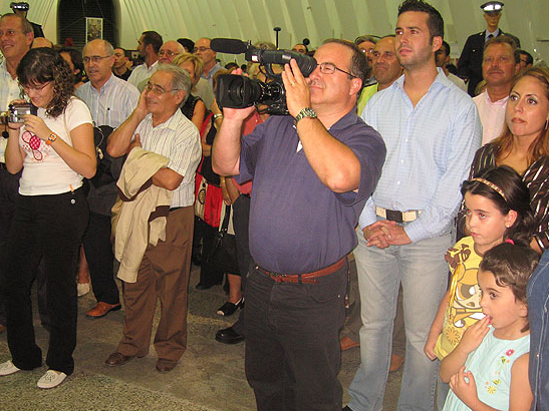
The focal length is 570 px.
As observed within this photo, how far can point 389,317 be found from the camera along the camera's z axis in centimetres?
317

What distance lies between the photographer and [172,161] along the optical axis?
3.66 meters

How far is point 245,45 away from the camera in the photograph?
238 cm

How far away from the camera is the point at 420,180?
3.00 m

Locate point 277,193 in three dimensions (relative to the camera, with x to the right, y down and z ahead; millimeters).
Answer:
(12, -49, 2429)

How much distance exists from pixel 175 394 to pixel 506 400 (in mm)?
2085

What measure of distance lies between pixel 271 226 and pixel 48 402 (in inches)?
76.7

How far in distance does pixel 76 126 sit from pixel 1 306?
1686 millimetres

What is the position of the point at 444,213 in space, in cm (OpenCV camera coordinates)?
(86, 4, 292)

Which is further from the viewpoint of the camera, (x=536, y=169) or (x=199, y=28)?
(x=199, y=28)

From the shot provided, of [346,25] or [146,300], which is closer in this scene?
[146,300]

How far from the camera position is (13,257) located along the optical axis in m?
3.41

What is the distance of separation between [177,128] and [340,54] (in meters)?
1.63

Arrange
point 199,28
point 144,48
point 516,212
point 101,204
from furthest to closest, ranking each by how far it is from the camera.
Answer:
1. point 199,28
2. point 144,48
3. point 101,204
4. point 516,212

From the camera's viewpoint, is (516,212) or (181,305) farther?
(181,305)

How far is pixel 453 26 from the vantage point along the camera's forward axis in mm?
12888

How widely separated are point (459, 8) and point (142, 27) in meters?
27.6

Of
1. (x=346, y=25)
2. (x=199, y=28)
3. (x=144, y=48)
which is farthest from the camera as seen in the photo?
(x=199, y=28)

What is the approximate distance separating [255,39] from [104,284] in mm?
18572

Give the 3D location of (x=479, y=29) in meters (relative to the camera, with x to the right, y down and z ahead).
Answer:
(4.28, -3.69, 12.07)

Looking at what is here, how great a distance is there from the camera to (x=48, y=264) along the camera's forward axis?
343cm

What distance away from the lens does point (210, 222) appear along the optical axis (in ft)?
15.5

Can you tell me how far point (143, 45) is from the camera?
695 cm
